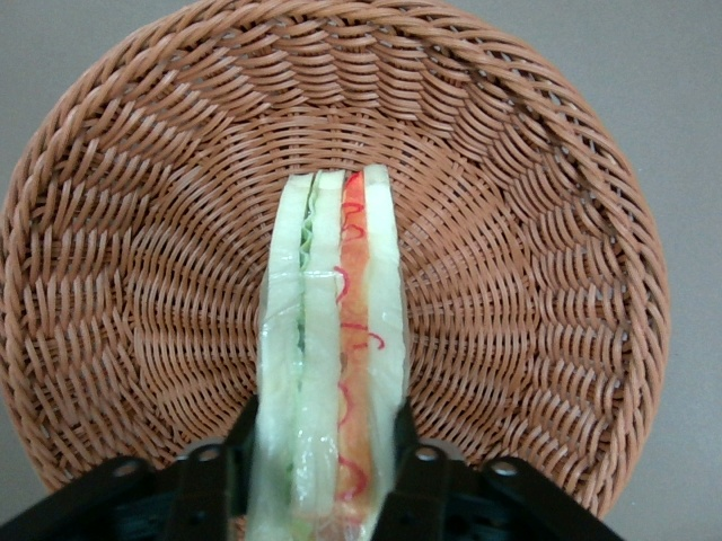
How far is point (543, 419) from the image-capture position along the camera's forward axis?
0.217 meters

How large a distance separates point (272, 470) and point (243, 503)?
0.012m

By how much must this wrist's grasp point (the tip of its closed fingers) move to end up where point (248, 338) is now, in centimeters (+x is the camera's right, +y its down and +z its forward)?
(-5.0, -1.9, 7.1)

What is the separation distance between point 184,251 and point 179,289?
20 mm

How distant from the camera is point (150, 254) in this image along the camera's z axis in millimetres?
230

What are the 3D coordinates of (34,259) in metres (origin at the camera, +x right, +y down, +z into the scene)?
(-0.150, -0.008, 0.197)

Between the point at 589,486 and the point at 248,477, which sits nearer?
the point at 248,477

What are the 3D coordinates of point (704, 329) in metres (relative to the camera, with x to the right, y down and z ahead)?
(0.183, 0.029, 0.234)

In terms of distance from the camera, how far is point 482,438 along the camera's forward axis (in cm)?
23.4

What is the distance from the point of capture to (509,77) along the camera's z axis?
6.47 inches

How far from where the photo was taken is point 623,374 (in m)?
0.184

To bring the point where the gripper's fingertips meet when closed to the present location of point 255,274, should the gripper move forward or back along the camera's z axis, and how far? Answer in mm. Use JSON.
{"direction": "forward", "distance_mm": 65}

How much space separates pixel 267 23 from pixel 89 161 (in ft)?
0.326

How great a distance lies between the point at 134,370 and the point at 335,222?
5.97 inches

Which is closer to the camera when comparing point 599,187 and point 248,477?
point 248,477

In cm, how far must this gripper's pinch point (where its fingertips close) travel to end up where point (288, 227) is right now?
7.6

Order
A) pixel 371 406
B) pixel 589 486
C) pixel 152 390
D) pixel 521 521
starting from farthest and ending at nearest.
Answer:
pixel 152 390 > pixel 589 486 > pixel 371 406 > pixel 521 521

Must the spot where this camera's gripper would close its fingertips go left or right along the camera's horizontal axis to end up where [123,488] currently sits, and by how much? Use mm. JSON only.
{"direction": "left", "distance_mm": 44}

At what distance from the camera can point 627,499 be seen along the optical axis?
0.250 meters

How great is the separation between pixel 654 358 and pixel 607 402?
2.7 centimetres

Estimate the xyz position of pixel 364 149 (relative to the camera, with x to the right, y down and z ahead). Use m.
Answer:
(0.000, -0.062, 0.214)

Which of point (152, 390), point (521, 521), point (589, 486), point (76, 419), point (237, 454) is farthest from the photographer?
point (152, 390)

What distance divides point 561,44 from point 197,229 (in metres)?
0.206

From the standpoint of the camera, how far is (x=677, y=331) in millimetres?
235

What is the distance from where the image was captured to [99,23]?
8.96 inches

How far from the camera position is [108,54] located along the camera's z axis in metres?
0.175

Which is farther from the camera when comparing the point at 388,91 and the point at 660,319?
the point at 388,91
